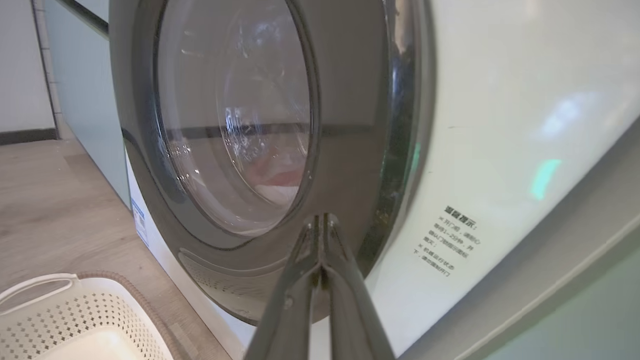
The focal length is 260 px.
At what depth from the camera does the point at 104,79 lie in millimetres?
498

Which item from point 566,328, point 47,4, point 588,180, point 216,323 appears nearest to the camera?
point 588,180

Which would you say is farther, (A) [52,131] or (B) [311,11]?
(A) [52,131]

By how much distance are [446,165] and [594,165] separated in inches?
2.85

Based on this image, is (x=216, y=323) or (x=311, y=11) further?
(x=216, y=323)

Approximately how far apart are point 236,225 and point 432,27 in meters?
0.270

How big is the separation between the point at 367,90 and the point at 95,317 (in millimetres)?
623

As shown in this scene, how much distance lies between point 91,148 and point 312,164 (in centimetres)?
80.8

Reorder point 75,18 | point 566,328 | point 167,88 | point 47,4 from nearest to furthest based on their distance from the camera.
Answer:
point 566,328
point 167,88
point 75,18
point 47,4

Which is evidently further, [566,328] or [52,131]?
[52,131]

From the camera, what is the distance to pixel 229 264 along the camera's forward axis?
0.282 metres

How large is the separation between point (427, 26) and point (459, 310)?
0.199 metres

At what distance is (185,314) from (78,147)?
2.634 feet

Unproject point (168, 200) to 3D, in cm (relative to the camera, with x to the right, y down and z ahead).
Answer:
(-21.6, 2.9, 36.3)

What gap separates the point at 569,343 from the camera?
15.6 centimetres

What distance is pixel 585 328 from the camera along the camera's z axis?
0.149 m

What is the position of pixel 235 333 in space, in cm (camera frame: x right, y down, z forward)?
(-14.5, 26.5, 43.3)

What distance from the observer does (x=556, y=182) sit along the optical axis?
0.135m

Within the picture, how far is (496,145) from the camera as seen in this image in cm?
14.7

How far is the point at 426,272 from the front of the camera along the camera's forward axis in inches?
7.65

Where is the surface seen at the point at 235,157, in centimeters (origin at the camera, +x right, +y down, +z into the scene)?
(-10.6, -2.8, 32.4)

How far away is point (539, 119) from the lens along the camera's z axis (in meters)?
0.133

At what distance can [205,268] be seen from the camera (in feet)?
1.015
